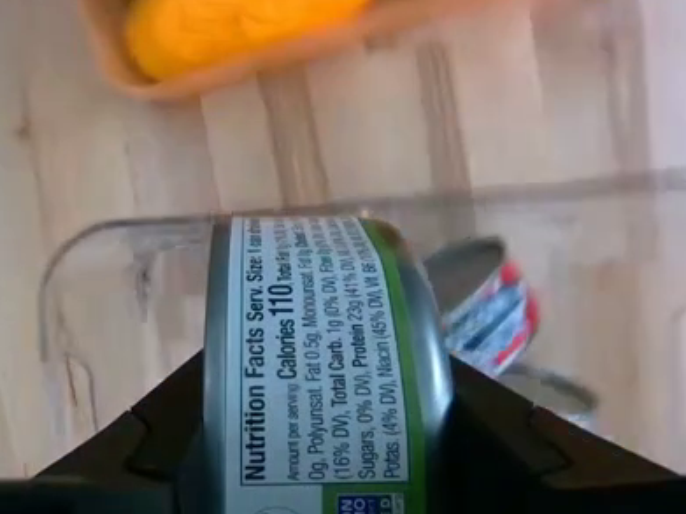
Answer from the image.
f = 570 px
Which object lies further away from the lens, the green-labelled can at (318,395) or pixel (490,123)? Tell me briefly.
It's pixel (490,123).
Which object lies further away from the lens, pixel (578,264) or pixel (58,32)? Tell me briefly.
It's pixel (578,264).
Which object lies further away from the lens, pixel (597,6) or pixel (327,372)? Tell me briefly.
It's pixel (597,6).
